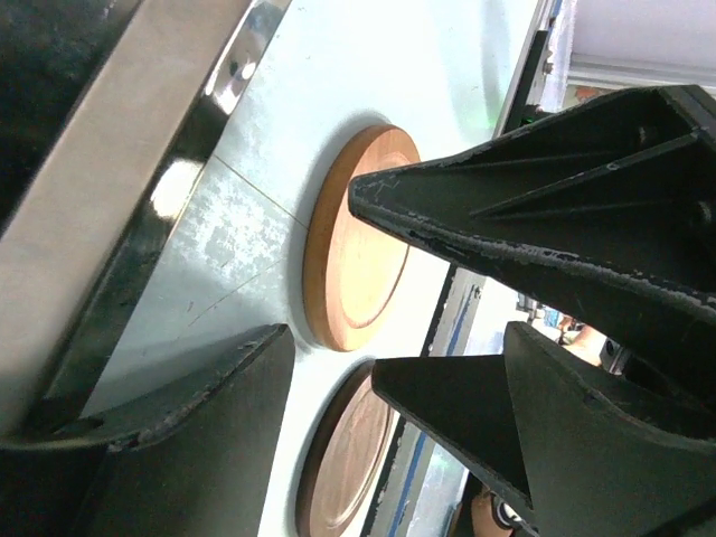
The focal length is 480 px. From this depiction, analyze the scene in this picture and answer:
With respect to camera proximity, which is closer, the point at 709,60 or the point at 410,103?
the point at 410,103

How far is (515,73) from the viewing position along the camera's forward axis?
0.37 m

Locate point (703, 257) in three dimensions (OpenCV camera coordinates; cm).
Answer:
(7.0, -0.2, 9.2)

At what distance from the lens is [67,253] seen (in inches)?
3.09

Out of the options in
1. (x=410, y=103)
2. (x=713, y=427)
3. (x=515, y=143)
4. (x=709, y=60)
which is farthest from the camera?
(x=709, y=60)

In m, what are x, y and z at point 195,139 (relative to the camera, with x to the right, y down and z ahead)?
(-0.029, -0.024, 0.090)

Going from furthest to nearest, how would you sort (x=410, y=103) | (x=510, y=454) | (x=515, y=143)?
(x=410, y=103) > (x=510, y=454) > (x=515, y=143)

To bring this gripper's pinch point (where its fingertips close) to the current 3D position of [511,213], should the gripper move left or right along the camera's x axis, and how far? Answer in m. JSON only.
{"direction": "right", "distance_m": 0.023}

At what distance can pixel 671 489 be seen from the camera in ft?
0.17

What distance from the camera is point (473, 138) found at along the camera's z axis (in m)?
0.31

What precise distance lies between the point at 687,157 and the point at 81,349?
4.80 inches

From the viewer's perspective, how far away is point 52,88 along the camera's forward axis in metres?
0.08

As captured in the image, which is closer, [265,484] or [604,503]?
[604,503]

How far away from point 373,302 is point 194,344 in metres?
0.10

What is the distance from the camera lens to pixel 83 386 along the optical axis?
0.08m

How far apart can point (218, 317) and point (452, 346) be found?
291 millimetres

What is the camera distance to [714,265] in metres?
0.09

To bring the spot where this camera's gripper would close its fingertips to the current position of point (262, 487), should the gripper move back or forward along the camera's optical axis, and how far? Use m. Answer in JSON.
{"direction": "back", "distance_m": 0.028}

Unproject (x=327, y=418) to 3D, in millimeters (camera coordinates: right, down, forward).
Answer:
(-12, 62, 200)

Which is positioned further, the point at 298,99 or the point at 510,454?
the point at 510,454

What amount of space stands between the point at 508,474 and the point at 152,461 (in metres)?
0.12

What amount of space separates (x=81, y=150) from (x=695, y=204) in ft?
0.38

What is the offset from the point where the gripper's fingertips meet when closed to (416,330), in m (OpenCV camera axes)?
(0.025, 0.019, 0.149)

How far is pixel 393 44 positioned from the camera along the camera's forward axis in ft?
0.58

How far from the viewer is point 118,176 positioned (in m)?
0.08

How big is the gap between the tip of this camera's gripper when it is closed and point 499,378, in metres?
0.06

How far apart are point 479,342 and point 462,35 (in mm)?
361
